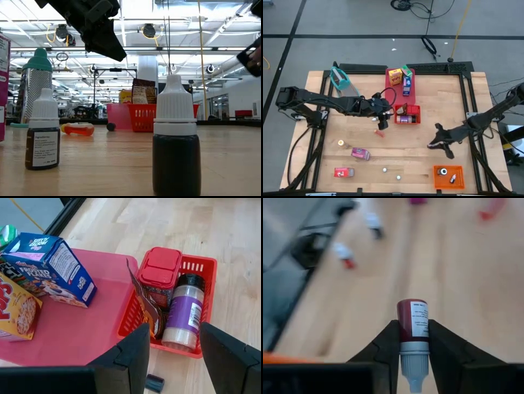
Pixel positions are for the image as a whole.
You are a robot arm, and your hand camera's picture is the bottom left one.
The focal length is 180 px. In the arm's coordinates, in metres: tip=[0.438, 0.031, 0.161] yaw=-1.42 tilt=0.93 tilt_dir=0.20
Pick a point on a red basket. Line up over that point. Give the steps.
Red basket: pixel (199, 269)
Where the gripper would land: (172, 374)
Offset right in the picture ~ 0.051 m
Offset up in the picture ~ 0.150 m
Picture right, in the arm's axes = (cos(yaw), sin(yaw)) = (cos(-1.42), sin(-1.42)) = (0.150, -0.989)
Picture up, in the arm's axes = (-sin(yaw), cos(yaw)) = (0.989, 0.150)
Move = offset right * picture right + offset up * picture up = 0.051 * (0.150, -0.989) + 0.150 * (0.989, 0.150) = (0.156, -0.028) m
Goal = tip + move = (0.438, 0.031) + (0.156, -0.028) = (0.594, 0.003) m
Distance to move = sqrt(0.156**2 + (-0.028)**2) = 0.158 m
Lined up before the move (within 0.02 m)? 0.158 >= 0.02, so no
